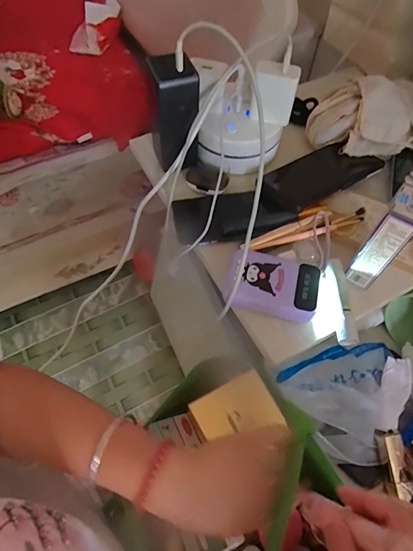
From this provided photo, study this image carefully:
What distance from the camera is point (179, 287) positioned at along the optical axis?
1.15m

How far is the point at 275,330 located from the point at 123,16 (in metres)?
1.10

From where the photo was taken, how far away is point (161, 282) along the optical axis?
112.8 cm

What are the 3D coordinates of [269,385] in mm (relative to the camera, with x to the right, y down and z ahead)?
(67, 116, 393)

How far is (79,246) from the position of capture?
3.427 ft

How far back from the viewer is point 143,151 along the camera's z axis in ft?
1.85

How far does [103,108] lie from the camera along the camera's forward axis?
931 mm

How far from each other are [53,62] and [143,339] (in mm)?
812

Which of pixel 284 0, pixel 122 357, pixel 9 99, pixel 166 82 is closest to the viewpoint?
pixel 166 82

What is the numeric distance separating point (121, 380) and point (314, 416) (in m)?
0.84

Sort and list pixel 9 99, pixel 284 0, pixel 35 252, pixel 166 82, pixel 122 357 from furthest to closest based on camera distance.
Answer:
1. pixel 122 357
2. pixel 35 252
3. pixel 9 99
4. pixel 284 0
5. pixel 166 82

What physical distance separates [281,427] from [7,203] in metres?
0.83

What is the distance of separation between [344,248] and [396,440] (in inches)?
8.71

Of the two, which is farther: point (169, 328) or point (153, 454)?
point (169, 328)

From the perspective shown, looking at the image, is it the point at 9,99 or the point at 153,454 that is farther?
the point at 9,99

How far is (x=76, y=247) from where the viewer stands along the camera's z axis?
1042 mm

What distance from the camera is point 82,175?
3.047ft

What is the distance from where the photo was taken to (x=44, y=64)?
3.232 feet

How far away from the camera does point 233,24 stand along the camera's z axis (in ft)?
2.53

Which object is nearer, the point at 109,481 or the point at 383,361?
the point at 109,481

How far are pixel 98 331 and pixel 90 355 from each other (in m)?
0.08

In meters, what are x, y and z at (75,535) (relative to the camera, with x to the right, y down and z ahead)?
(-0.094, 0.186, 0.267)

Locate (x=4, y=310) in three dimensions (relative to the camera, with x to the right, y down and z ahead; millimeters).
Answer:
(-613, 107, 1131)
